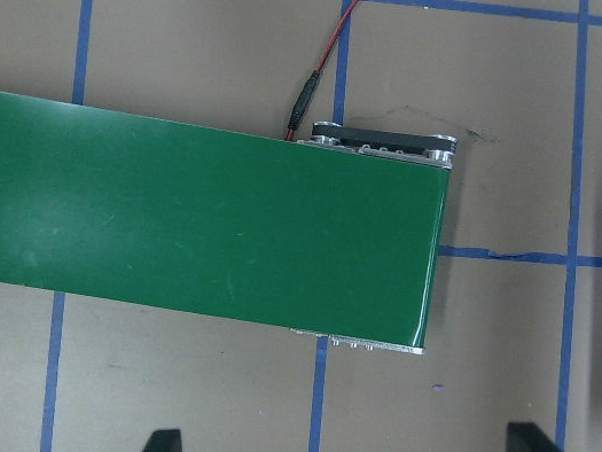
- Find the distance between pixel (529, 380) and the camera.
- 50.6 centimeters
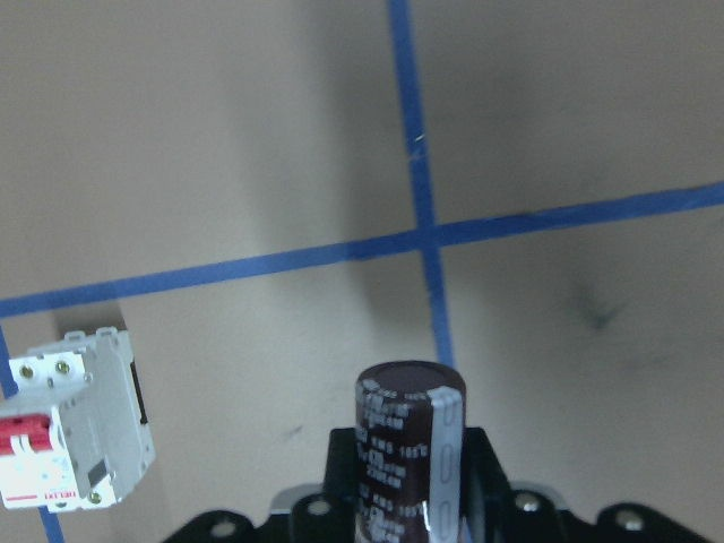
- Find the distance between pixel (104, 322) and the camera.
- 26.8 centimeters
